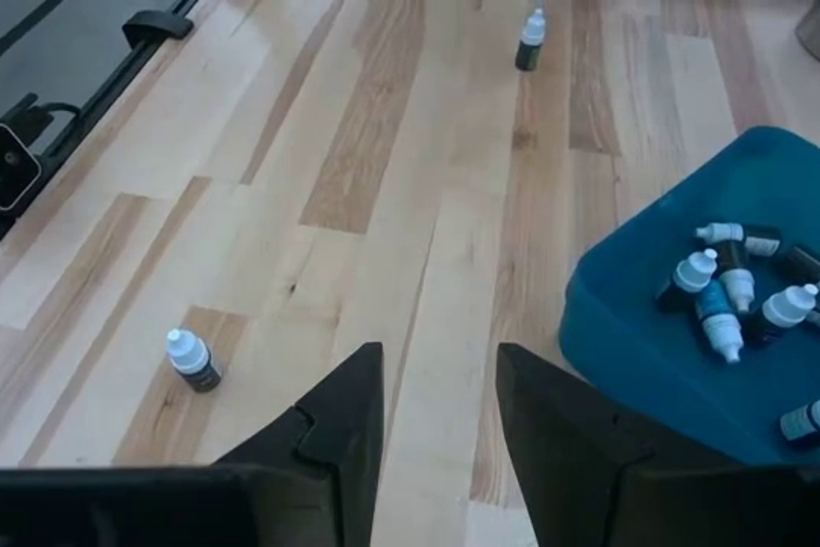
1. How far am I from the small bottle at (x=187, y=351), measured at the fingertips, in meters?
0.170 m from the fingertips.
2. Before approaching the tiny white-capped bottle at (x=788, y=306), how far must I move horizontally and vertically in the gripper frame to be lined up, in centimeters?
It's 19.5 cm to the right and 4.7 cm down.
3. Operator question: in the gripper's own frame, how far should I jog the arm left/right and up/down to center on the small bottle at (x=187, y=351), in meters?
To center the small bottle at (x=187, y=351) on the tool axis, the gripper moves 0.110 m to the left and 0.061 m down.
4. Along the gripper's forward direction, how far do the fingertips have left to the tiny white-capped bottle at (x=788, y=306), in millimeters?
Approximately 137 mm.
